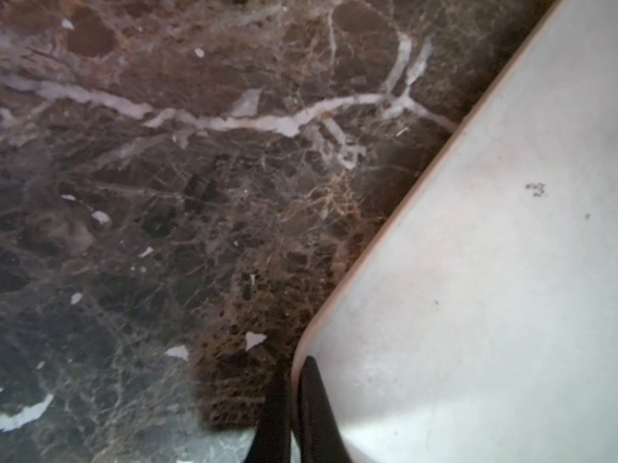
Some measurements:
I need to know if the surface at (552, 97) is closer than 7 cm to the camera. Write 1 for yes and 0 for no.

0

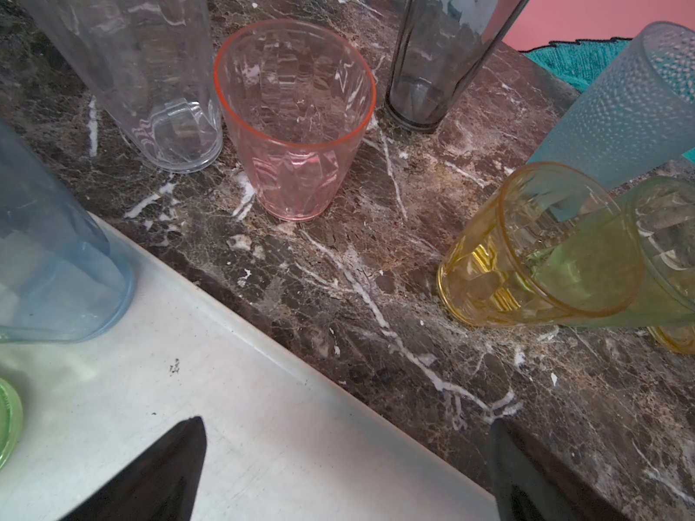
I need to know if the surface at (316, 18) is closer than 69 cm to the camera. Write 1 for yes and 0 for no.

1

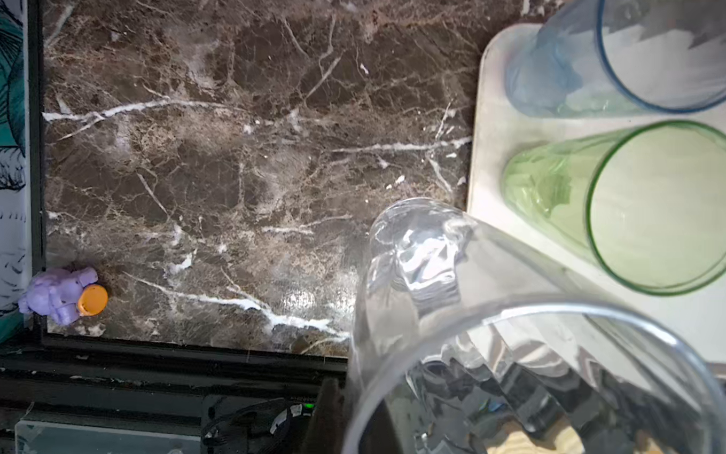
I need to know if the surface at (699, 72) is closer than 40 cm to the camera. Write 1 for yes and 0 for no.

1

